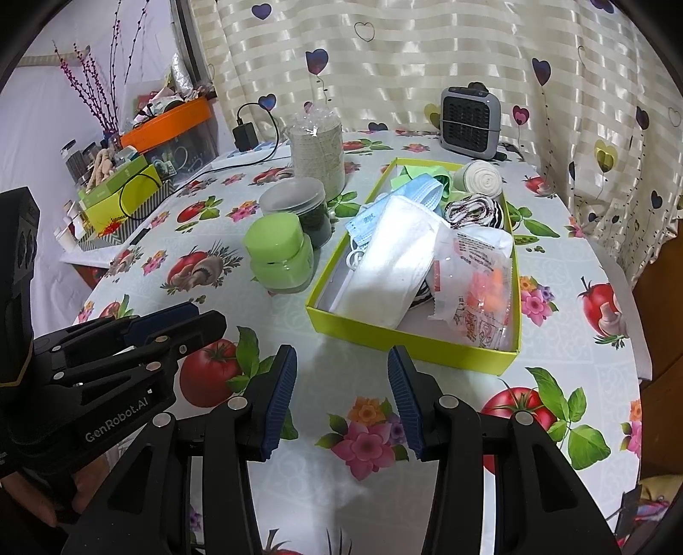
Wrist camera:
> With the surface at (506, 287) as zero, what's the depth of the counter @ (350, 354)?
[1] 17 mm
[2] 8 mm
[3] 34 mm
[3] 34 mm
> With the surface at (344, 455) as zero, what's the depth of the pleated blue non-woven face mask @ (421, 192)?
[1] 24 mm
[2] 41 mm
[2] 41 mm
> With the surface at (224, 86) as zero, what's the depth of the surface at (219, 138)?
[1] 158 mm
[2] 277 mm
[1] 158 mm
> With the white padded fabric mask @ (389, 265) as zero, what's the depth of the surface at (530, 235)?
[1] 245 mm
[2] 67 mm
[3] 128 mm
[2] 67 mm
